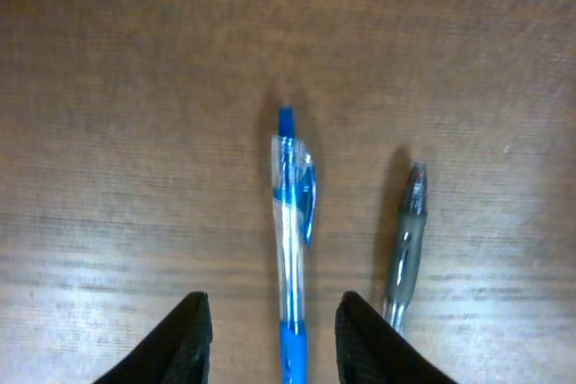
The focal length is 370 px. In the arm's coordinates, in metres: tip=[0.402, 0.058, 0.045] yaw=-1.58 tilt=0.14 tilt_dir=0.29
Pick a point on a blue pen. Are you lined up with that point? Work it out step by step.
Blue pen: at (293, 167)
Spot straight below the gripper: (284, 227)
Error right in the image ~ 0.003 m
Error up in the image ~ 0.024 m
Image right, in the arm's axes = (cos(yaw), sin(yaw)) = (cos(-1.58), sin(-1.58)) = (-0.009, -1.000)
Image up, in the arm's axes = (-sin(yaw), cos(yaw)) = (1.000, -0.009)
Move = error right * image right + error up * image up = 0.003 * (-0.009, -1.000) + 0.024 * (1.000, -0.009) = (0.024, -0.003) m
Target = tip + move = (0.402, 0.058) + (0.024, -0.003) = (0.426, 0.055) m
Length of the move = sqrt(0.024**2 + (-0.003)**2) = 0.024 m
Lined up (within 0.02 m)? 0.024 >= 0.02, so no
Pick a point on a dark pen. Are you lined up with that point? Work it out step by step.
Dark pen: at (411, 213)
Spot straight below the gripper: (284, 227)
Error right in the image ~ 0.048 m
Error up in the image ~ 0.005 m
Image right, in the arm's axes = (cos(yaw), sin(yaw)) = (cos(-1.58), sin(-1.58)) = (-0.009, -1.000)
Image up, in the arm's axes = (-sin(yaw), cos(yaw)) = (1.000, -0.009)
Move = error right * image right + error up * image up = 0.048 * (-0.009, -1.000) + 0.005 * (1.000, -0.009) = (0.005, -0.048) m
Target = tip + move = (0.402, 0.058) + (0.005, -0.048) = (0.407, 0.010) m
Length of the move = sqrt(0.005**2 + (-0.048)**2) = 0.048 m
Lined up (within 0.02 m)? 0.048 >= 0.02, so no
